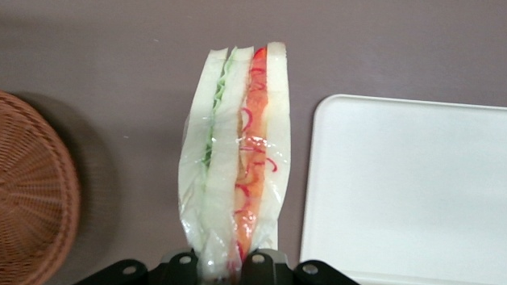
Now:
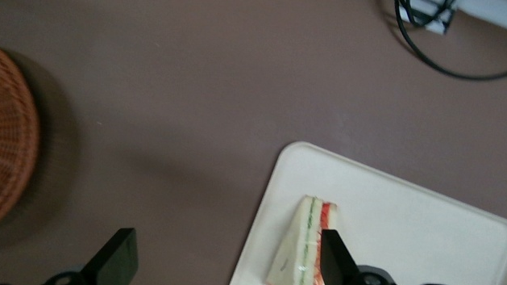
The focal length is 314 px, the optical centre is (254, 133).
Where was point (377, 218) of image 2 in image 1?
[434, 150]
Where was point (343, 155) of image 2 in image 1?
[381, 95]
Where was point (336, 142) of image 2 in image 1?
[370, 84]
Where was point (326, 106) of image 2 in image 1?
[348, 50]
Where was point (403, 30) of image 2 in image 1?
out of view
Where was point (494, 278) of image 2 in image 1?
out of view
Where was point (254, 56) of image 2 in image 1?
[258, 21]
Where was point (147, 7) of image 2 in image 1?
[133, 5]
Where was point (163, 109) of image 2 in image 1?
[183, 104]
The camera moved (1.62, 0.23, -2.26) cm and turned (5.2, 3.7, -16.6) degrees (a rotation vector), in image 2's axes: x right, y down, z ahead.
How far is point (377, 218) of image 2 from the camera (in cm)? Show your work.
In image 1: (434, 150)
Lens distortion: small
With the camera's turn undone = (434, 150) rotated by (-5.2, -3.7, 16.6) degrees = (395, 225)
Shift in x = 395 - 377 = 18 px
Pixels from centre = 395 - 254 = 141 px
Depth = (focal length * move right - pixels from centre * move ahead) / shift = (314 * 1.62 - 141 * (-2.26)) / 18 = (508.68 - (-318.66)) / 18 = 827.34 / 18 = 46.0 cm
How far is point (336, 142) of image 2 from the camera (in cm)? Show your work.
In image 1: (370, 84)
Lens distortion: small
With the camera's turn undone = (370, 84) rotated by (-5.2, -3.7, 16.6) degrees = (352, 144)
Shift in x = 352 - 336 = 16 px
Pixels from centre = 352 - 254 = 98 px
Depth = (focal length * move right - pixels from centre * move ahead) / shift = (314 * 1.62 - 98 * (-2.26)) / 16 = (508.68 - (-221.48)) / 16 = 730.16 / 16 = 45.6 cm
